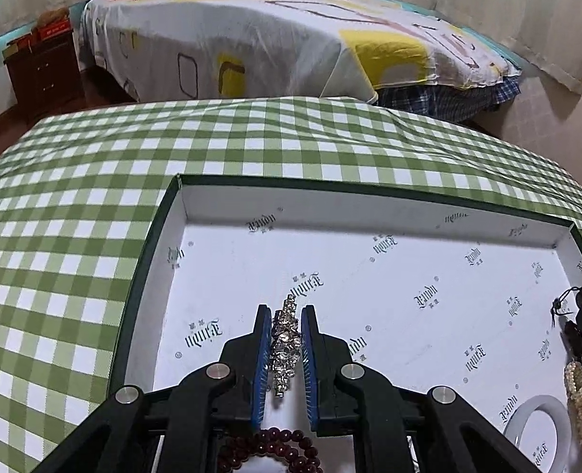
How far does the camera sit from the shallow white-lined box at 172,240?
[A] 3.7 inches
[B] 5.9 inches
B
Can you tell how far the bed at 287,29 is from the camera?
[A] 8.0 inches
[B] 4.7 inches
[C] 13.5 inches
[D] 2.8 inches
C
Say the depth of the point at 366,230.
[A] 0.7 inches
[B] 7.2 inches
[C] 1.6 inches
[D] 3.4 inches
B
